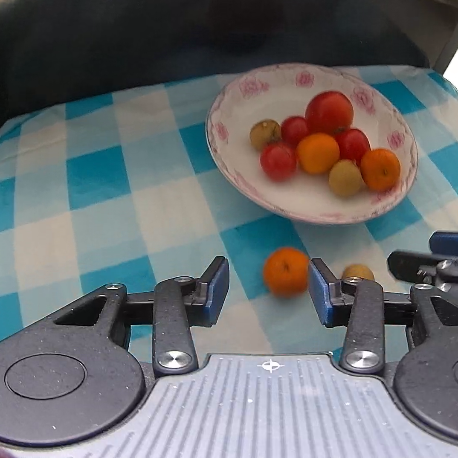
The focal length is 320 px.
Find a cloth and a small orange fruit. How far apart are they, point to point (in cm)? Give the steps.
Cloth: at (85, 195), depth ≈ 23.0 cm
Small orange fruit: at (317, 151), depth ≈ 24.3 cm
Difference in the image plane ≈ 19.1 cm
Depth difference = 24.3 - 23.0 = 1.3 cm
Distance = √(difference in the image plane² + depth difference²) = √(19.1² + 1.3²) = 19.1 cm
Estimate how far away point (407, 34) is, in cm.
33.5
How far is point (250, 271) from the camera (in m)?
0.220
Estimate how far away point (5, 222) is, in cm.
19.9
